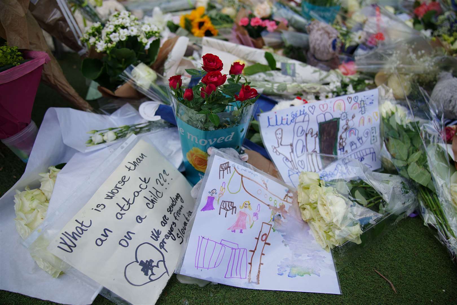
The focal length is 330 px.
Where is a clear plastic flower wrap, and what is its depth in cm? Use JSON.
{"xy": [351, 205], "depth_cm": 60.2}
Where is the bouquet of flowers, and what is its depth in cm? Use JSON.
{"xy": [211, 111], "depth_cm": 54.6}
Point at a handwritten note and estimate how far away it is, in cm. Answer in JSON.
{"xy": [253, 235], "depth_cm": 60.1}
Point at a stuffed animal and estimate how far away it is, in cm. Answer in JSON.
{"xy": [323, 45], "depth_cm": 99.8}
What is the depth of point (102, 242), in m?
0.522
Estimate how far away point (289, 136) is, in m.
0.767
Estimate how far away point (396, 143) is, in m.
0.727
